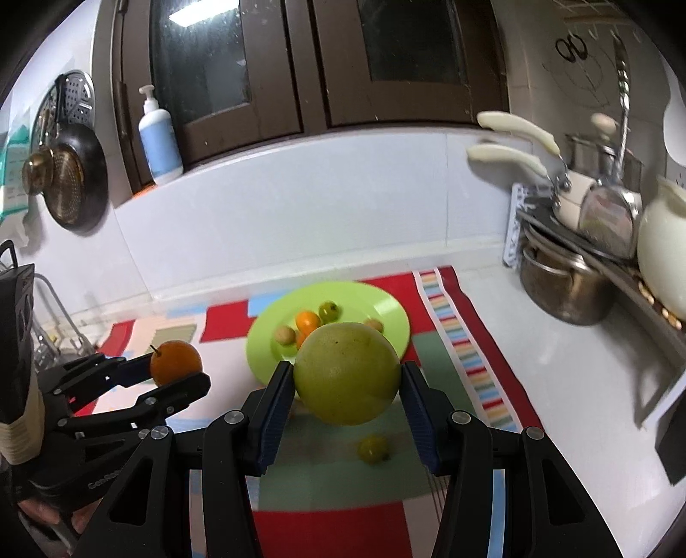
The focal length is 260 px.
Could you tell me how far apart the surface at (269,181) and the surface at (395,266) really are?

9.7 inches

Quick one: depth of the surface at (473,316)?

13.9 inches

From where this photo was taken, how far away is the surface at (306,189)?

14.5 inches

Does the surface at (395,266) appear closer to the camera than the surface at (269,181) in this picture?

No

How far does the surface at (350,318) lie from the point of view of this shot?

14.9 inches

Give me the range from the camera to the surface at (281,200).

14.7 inches

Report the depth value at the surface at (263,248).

16.3 inches

